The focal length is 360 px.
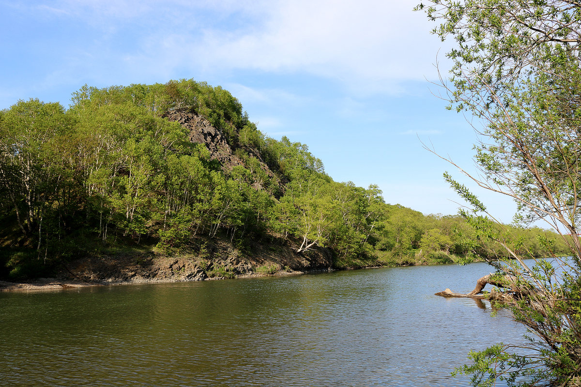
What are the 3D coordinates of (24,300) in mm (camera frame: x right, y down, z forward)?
(-26541, 10718, 35656)

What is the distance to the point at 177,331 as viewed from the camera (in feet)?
81.5

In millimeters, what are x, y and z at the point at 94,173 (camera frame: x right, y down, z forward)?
(-31608, -3235, 57438)

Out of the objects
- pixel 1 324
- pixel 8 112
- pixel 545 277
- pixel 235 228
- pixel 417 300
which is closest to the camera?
pixel 545 277

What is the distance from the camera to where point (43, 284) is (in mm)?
45344

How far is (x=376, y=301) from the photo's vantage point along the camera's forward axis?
38.7m

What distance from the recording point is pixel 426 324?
27109 mm

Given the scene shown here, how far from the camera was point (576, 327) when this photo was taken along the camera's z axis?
10.9m

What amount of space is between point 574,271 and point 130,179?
2288 inches

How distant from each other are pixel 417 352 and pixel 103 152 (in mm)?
57542

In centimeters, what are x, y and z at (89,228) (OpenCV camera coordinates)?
(-3180, 556, 5653)

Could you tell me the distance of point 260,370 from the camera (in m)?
17.2

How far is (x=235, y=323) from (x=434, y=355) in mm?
14502

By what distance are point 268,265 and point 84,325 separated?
50.2 m

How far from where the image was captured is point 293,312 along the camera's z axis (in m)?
32.3

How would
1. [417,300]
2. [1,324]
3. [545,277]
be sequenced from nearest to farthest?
[545,277]
[1,324]
[417,300]

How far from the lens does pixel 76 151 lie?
189 feet

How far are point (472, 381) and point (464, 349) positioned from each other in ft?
30.4

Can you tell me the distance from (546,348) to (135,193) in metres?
57.7

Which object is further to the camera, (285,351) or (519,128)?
(285,351)

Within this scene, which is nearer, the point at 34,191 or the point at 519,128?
the point at 519,128

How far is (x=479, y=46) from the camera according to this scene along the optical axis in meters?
12.7

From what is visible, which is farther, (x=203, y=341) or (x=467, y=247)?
(x=203, y=341)
